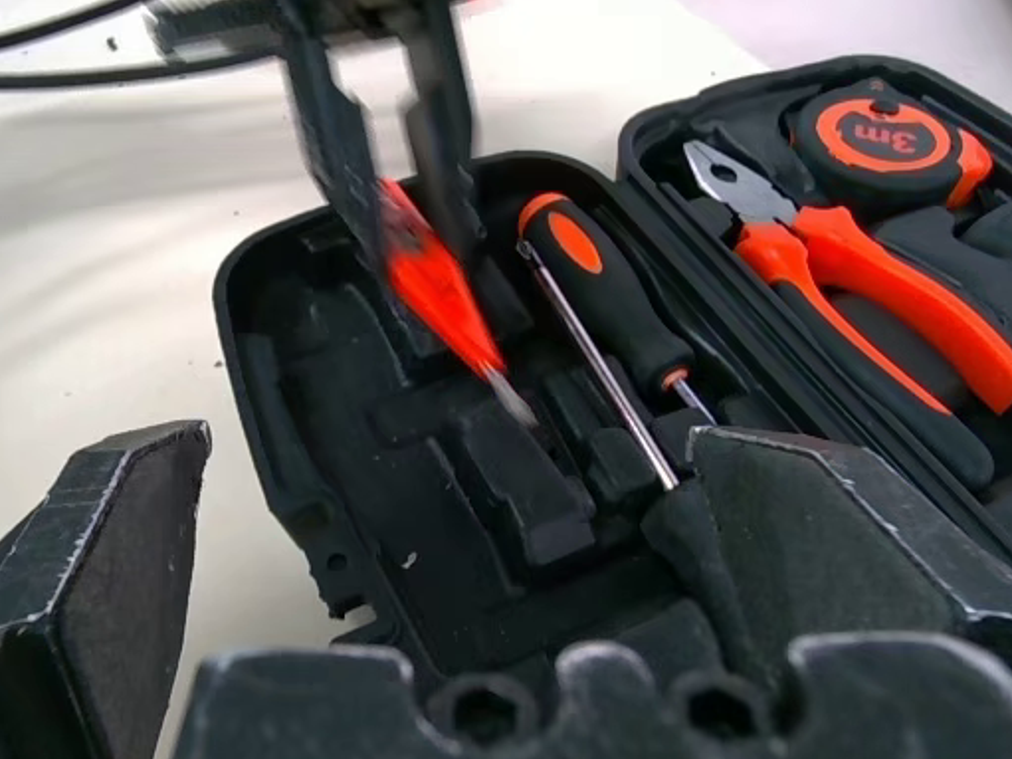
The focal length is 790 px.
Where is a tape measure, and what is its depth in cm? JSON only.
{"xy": [880, 155], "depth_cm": 27.2}
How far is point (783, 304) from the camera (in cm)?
23.0
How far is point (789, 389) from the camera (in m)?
0.215
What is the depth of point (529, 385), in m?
0.237
